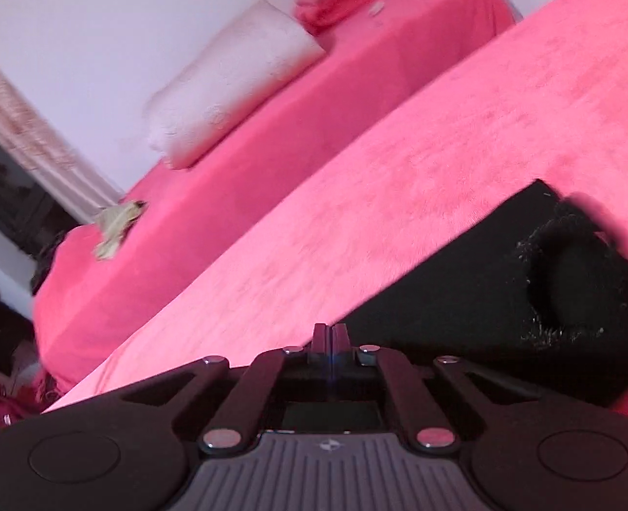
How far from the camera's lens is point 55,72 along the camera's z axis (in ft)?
3.564

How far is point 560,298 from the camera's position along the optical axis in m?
0.143

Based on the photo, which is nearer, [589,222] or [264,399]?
[264,399]

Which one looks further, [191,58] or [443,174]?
[191,58]

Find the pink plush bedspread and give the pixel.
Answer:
(465,131)

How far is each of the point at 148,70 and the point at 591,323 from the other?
1.531 metres

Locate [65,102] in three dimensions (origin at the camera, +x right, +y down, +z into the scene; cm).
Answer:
(-106.1, -63.3, 117.8)

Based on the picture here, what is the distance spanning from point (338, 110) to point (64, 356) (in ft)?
3.791

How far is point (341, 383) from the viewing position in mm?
97

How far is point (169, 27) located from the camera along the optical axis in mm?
1121

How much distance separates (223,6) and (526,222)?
139.7 centimetres

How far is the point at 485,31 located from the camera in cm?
67.1

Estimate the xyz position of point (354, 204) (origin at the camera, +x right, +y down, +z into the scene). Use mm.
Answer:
(33, -42, 294)

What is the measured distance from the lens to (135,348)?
42.9 centimetres

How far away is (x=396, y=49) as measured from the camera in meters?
0.688

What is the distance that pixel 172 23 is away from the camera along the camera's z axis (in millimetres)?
1112

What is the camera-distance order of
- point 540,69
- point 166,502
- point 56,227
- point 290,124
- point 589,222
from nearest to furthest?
1. point 166,502
2. point 589,222
3. point 540,69
4. point 290,124
5. point 56,227

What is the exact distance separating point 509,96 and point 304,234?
8.42 inches

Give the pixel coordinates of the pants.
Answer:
(490, 297)
